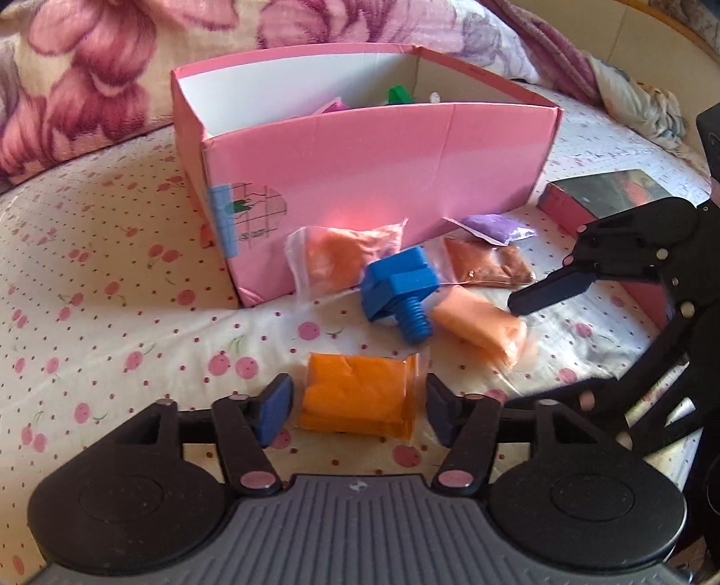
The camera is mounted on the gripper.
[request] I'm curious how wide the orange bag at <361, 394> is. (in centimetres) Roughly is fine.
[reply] 5 centimetres.
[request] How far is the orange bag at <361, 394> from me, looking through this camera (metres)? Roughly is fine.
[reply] 0.14 metres.
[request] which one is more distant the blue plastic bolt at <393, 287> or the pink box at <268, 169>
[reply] The blue plastic bolt.
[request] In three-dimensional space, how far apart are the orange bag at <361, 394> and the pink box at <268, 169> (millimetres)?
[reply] 106 millimetres.
